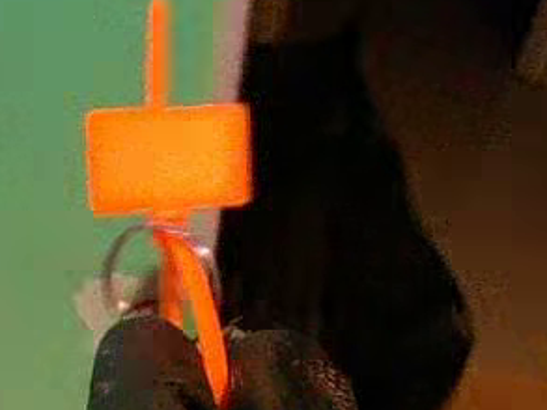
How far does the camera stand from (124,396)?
0.07 m

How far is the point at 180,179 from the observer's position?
4.25 inches

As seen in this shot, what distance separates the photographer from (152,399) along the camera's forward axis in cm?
7.0

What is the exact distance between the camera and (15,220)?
23.3 centimetres

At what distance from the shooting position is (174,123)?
0.11 metres

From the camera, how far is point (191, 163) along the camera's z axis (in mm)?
109

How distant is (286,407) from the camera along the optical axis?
7.5 cm

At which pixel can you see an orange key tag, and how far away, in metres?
(167, 161), 0.109 metres

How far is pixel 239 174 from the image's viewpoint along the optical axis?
110mm
